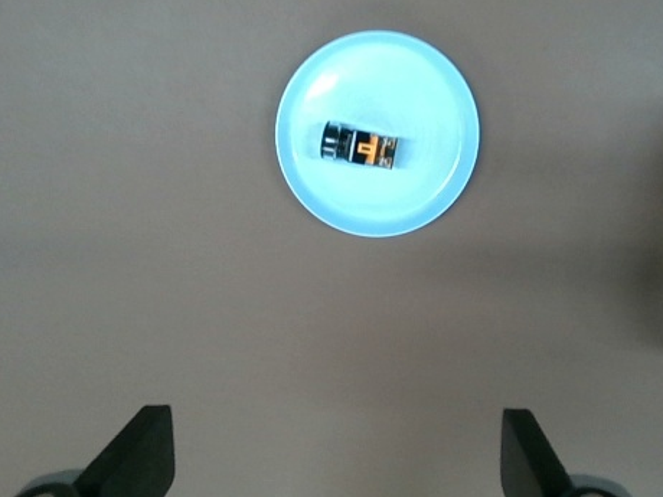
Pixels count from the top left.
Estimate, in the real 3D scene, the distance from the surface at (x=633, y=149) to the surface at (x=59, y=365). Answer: About 62.2 centimeters.
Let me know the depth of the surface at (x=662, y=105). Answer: About 49.0 centimeters.
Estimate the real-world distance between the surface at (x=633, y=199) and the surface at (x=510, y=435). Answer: About 45.9 centimeters.
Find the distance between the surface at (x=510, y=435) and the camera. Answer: About 13.8 centimeters.
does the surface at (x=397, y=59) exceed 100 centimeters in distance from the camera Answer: No.
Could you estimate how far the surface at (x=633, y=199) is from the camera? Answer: About 51.4 centimeters.
